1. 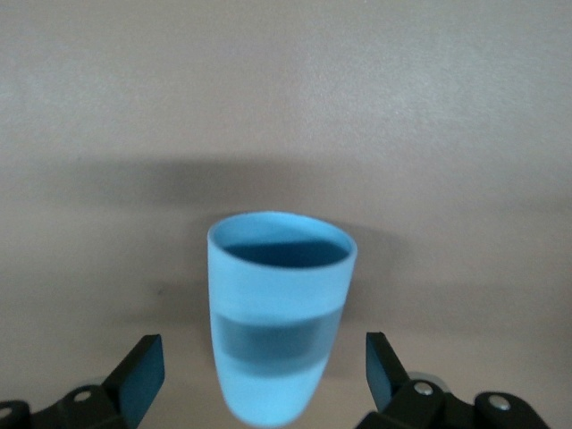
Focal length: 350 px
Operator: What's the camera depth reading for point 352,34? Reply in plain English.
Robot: It's about 0.184 m away.
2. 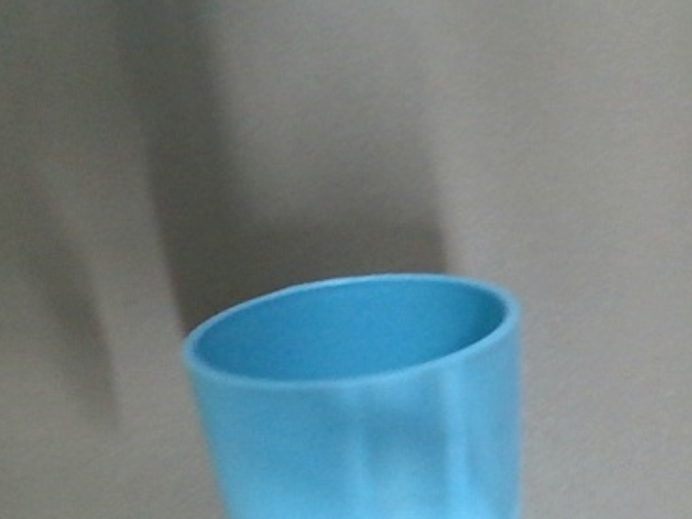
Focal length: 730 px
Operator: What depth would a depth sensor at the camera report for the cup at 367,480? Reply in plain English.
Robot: It's 0.138 m away.
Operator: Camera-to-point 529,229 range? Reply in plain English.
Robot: I'd say 0.203 m.
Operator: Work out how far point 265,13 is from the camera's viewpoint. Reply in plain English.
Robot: 0.193 m.
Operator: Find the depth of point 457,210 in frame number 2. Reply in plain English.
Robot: It's about 0.201 m away.
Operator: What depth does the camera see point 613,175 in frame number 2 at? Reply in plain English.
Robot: 0.203 m.
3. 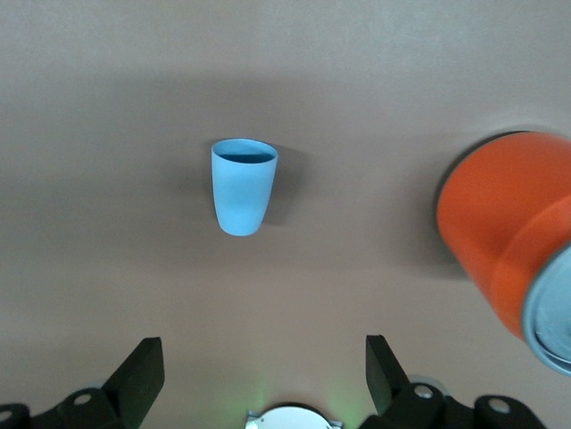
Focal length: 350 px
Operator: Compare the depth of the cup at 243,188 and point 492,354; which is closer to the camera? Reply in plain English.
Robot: That's the cup at 243,188.
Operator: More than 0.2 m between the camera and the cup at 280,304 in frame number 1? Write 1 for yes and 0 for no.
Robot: 0
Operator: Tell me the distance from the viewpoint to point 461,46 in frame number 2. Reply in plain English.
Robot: The depth is 0.196 m.
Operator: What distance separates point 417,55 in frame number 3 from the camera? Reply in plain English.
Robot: Its depth is about 0.376 m.
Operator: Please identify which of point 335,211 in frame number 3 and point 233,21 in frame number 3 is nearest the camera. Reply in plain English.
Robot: Point 233,21 in frame number 3 is the nearer one.
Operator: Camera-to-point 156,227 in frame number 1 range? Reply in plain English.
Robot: About 0.214 m from the camera.
